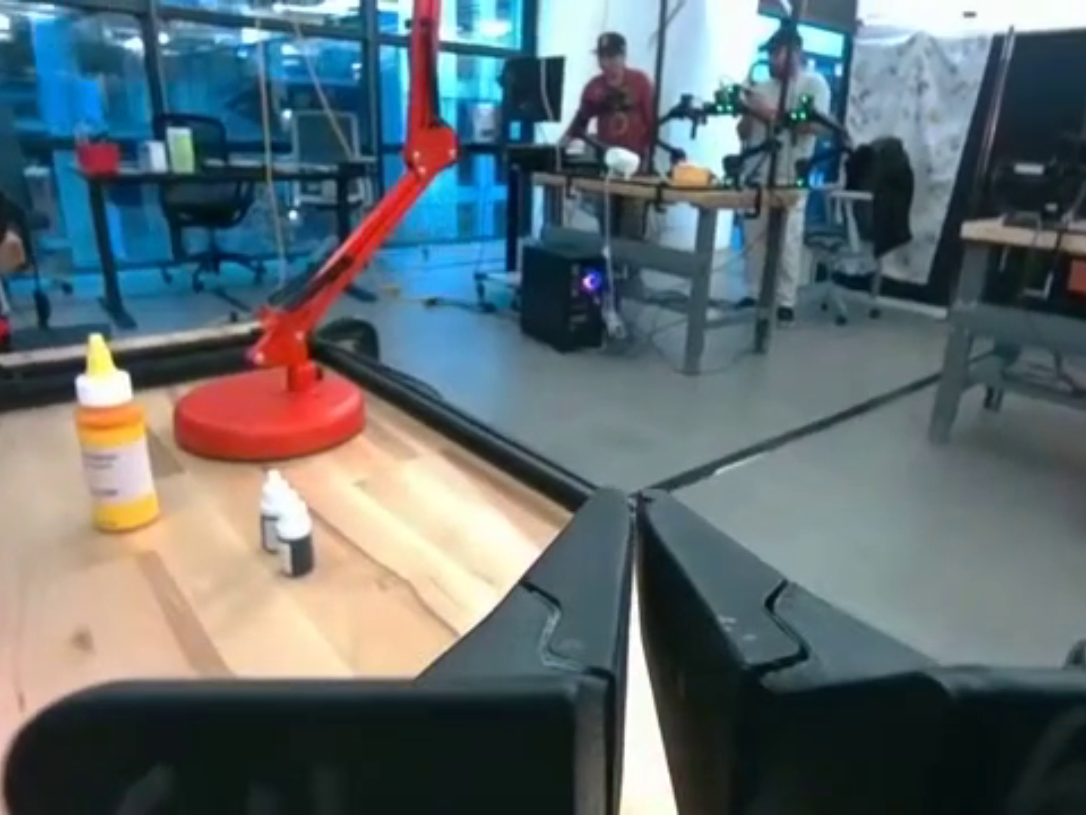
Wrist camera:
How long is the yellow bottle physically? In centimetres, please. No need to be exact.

12 centimetres

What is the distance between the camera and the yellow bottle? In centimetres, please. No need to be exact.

43 centimetres

